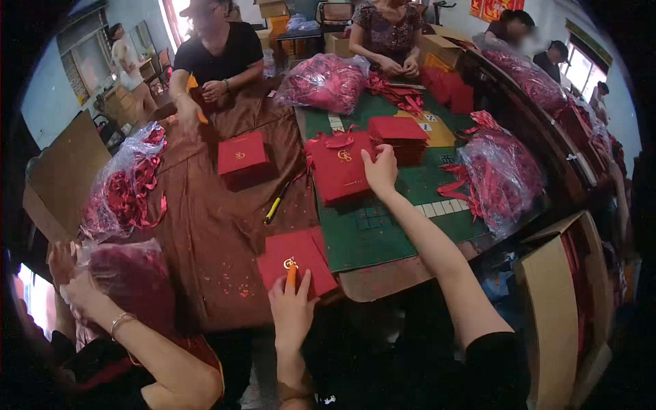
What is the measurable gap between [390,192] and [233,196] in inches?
16.18

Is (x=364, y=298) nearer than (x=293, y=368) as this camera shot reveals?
No

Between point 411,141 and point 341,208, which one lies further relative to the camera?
point 411,141

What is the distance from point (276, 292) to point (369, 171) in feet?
1.03

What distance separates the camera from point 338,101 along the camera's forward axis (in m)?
0.65

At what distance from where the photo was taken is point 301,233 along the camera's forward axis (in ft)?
1.59

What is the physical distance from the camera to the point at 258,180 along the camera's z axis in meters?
0.57

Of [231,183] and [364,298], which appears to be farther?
[231,183]

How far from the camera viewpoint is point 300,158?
1.981 ft

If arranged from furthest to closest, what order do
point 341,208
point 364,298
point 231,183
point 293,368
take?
1. point 231,183
2. point 341,208
3. point 364,298
4. point 293,368

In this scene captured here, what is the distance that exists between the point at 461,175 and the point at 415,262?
322 mm

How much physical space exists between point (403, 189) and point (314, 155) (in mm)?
249

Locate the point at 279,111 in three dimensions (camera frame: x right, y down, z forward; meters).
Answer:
(-0.183, -0.356, 0.722)

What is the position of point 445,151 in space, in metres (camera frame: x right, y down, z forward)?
(0.399, -0.184, 0.611)

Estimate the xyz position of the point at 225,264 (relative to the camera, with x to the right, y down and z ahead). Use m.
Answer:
(-0.246, 0.140, 0.449)

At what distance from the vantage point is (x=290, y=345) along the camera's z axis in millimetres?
315

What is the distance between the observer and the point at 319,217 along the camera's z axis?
501mm

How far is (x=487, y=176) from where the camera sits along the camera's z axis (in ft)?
1.52

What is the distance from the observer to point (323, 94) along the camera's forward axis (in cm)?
64.2

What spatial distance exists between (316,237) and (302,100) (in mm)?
502

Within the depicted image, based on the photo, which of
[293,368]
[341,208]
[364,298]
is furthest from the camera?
[341,208]

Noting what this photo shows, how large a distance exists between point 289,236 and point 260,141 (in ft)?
0.99

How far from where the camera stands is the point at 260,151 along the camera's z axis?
552 millimetres
